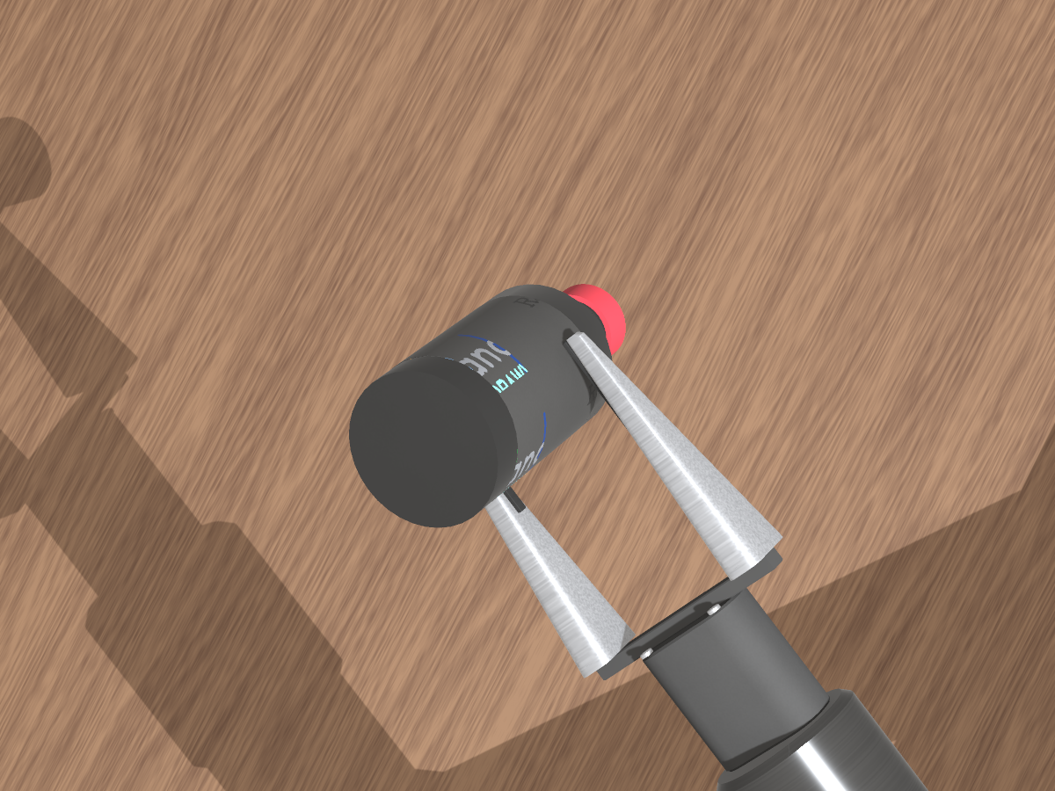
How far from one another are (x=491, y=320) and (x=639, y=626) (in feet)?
3.17

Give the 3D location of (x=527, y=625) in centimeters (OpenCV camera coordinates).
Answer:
(0.0, 15.3, 197.4)

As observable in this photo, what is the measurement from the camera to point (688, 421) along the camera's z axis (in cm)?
198.5

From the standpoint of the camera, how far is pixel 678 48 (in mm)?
2006

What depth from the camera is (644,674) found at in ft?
6.47

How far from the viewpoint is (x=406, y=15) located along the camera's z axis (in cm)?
200.7

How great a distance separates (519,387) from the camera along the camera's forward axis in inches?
39.49

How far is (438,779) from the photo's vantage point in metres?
1.97

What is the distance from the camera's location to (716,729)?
104.7 centimetres

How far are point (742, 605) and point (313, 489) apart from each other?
0.97m

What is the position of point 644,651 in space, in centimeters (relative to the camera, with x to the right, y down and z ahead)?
(4.2, 9.1, 105.5)

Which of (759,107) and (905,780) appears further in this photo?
(759,107)

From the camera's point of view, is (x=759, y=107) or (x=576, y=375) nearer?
(x=576, y=375)

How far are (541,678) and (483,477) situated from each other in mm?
996

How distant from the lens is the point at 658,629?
1055 mm

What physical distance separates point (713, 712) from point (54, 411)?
3.344 feet

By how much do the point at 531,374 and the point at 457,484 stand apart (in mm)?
48

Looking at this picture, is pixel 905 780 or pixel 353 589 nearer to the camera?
pixel 905 780

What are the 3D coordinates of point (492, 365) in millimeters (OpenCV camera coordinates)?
(-12, -10, 1001)

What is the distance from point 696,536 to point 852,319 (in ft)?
0.59

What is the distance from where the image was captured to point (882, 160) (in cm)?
200.0
